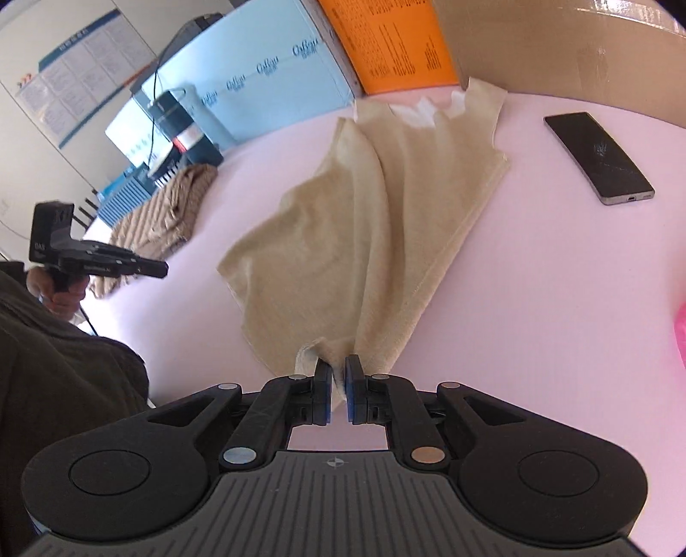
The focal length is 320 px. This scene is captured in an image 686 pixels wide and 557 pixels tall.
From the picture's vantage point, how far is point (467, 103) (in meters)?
0.369

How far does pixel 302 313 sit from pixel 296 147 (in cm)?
36.5

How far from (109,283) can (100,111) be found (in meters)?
2.323

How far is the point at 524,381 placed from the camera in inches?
7.25

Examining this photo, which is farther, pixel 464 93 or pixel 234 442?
pixel 464 93

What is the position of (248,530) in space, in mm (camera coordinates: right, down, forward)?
(-13, 37, 37)

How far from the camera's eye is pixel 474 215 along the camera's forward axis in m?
0.275

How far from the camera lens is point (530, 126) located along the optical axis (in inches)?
12.43

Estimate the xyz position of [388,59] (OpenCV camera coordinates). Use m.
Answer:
(0.094, -0.389, 0.443)

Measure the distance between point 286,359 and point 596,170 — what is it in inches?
14.47

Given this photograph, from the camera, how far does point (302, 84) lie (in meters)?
0.517

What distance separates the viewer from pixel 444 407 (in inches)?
3.13

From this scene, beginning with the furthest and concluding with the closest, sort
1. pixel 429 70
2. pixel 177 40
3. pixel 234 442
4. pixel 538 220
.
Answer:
pixel 177 40
pixel 429 70
pixel 538 220
pixel 234 442

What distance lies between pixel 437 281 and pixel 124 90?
292.5 cm

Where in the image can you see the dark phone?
(600, 159)

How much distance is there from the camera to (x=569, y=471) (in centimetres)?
4.2

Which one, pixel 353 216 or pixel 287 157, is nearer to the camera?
pixel 353 216

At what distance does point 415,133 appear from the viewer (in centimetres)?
36.7
